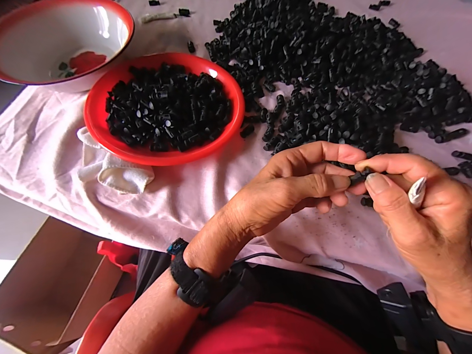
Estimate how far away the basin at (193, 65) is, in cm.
35.3
